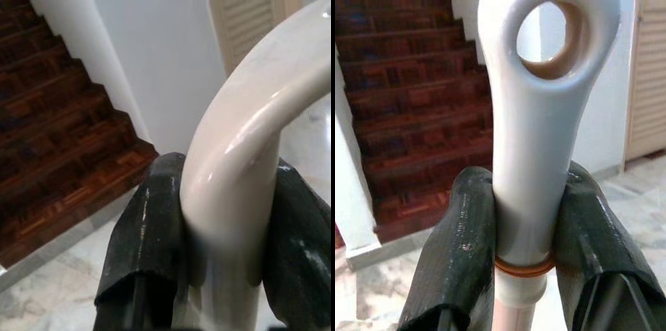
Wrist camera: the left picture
the spot at pixel (193, 236) camera depth:
6 cm
the spot at pixel (272, 219) camera depth:
6 cm
the spot at pixel (226, 214) camera depth:
6 cm
